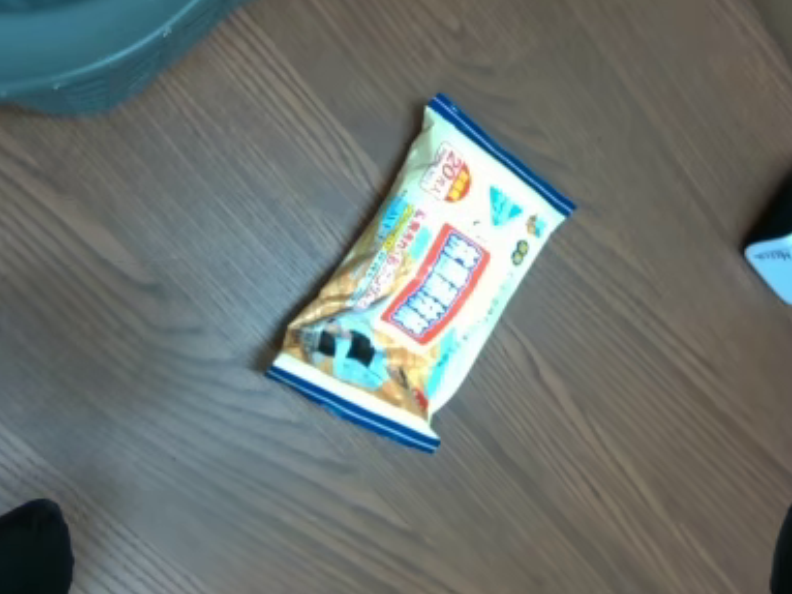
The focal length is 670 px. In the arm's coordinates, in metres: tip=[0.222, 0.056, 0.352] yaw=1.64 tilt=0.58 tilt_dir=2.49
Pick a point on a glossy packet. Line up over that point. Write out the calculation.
Glossy packet: pixel (387, 338)
Going straight down, the gripper lands at: (183, 338)
Offset right in the image ≈ 0.129 m
Offset up in the image ≈ -0.001 m
Image right, in the arm's axes = (cos(yaw), sin(yaw)) = (cos(1.64), sin(1.64)) = (-0.069, 0.998)
Image up, in the arm's axes = (-sin(yaw), cos(yaw)) = (-0.998, -0.069)
Move = offset right * image right + offset up * image up = 0.129 * (-0.069, 0.998) + (-0.001) * (-0.998, -0.069) = (-0.008, 0.129) m
Target = tip + move = (0.222, 0.056) + (-0.008, 0.129) = (0.214, 0.185) m
Distance to move = sqrt((-0.008)^2 + 0.129^2) = 0.129 m
Lined up already (within 0.02 m)? 0.129 >= 0.02, so no
